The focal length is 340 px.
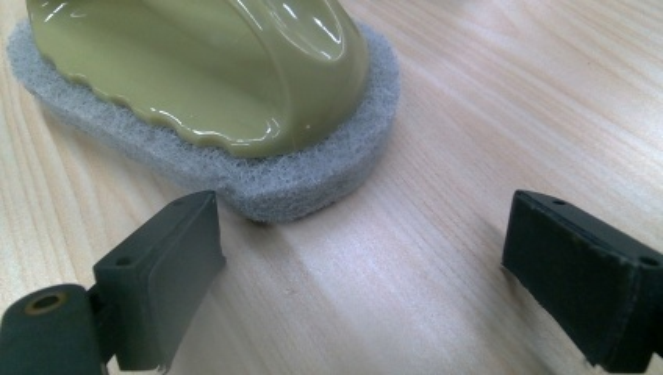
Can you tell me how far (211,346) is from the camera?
0.091m

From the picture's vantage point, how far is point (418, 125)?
0.408 feet

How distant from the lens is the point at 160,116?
0.318 ft

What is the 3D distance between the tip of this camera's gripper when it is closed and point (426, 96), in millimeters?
54

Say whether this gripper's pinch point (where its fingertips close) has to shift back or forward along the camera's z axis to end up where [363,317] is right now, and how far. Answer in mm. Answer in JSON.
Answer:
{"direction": "back", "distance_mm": 19}

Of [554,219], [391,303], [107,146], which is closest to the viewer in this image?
[554,219]

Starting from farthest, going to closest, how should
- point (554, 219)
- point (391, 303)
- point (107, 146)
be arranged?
point (107, 146)
point (391, 303)
point (554, 219)

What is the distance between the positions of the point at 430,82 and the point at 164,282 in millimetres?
117

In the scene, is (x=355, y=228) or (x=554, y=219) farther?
(x=355, y=228)

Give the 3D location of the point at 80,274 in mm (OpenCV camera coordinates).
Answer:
(-73, 26, 99)

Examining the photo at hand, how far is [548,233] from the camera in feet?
0.244

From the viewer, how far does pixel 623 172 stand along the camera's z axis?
11.4 cm

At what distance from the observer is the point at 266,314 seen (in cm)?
9.4

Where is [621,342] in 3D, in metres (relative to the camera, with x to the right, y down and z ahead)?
(0.052, 0.028, 0.061)

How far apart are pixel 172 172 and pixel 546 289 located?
102mm

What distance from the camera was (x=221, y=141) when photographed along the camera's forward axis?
0.304ft

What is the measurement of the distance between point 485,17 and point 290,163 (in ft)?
0.401

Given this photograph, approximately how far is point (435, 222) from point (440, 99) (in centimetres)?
5.2

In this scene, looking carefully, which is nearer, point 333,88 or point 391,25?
point 333,88

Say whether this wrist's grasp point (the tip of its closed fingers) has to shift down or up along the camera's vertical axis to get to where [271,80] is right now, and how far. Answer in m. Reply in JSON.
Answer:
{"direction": "up", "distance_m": 0.034}

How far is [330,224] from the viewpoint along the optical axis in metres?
0.107

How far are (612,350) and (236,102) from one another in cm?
9.9

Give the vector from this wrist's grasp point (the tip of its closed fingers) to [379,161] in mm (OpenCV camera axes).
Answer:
(8, -15, 5)

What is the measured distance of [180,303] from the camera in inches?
2.68

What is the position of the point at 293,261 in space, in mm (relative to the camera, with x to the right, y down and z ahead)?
(-11, 22, 101)
